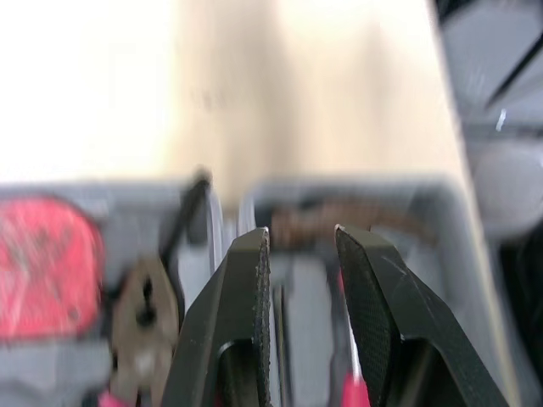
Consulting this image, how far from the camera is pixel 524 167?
0.28 meters

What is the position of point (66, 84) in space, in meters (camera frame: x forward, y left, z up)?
(0.174, 0.111, 0.062)

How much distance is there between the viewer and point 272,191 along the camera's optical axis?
0.16m

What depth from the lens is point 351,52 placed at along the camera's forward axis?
21.0cm

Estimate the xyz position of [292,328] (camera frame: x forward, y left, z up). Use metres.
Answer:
(0.151, -0.008, -0.058)

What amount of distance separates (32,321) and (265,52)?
0.588 ft

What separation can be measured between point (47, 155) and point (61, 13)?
0.09m

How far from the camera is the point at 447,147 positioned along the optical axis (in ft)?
0.67

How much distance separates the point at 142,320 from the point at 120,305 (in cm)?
1.2

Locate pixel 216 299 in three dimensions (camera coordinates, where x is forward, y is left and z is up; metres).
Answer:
(0.066, 0.012, -0.020)

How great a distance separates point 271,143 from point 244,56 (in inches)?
2.27

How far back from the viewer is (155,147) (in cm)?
17.2

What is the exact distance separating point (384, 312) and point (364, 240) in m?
0.02

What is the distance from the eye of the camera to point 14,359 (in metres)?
0.13

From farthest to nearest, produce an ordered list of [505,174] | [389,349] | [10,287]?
[505,174], [10,287], [389,349]

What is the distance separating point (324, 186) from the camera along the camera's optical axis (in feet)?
0.54

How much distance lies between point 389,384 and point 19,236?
149mm

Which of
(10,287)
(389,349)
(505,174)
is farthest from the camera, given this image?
(505,174)

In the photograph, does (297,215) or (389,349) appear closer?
(389,349)

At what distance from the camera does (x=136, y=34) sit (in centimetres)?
18.8

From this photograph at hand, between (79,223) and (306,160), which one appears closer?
(79,223)

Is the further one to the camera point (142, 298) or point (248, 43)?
point (248, 43)

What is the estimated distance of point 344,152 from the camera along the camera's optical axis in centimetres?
19.1
